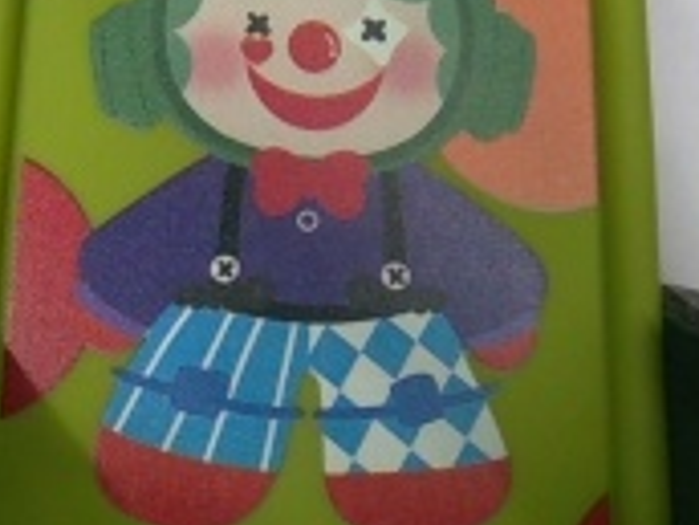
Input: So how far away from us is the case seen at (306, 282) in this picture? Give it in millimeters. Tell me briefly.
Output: The distance from the camera to the case seen at (306, 282) is 82mm.
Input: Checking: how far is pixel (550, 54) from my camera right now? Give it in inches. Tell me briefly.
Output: From the lens, pixel (550, 54) is about 3.5in away.
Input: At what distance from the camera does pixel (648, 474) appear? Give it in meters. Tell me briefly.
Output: Measured from the camera, pixel (648, 474) is 0.083m away.
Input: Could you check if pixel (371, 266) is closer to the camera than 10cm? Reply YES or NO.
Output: YES
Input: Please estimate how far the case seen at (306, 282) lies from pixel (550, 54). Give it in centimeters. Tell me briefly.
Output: Taking depth into account, the case seen at (306, 282) and pixel (550, 54) are 3.3cm apart.
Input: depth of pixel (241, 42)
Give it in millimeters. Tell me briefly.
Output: The depth of pixel (241, 42) is 86mm.
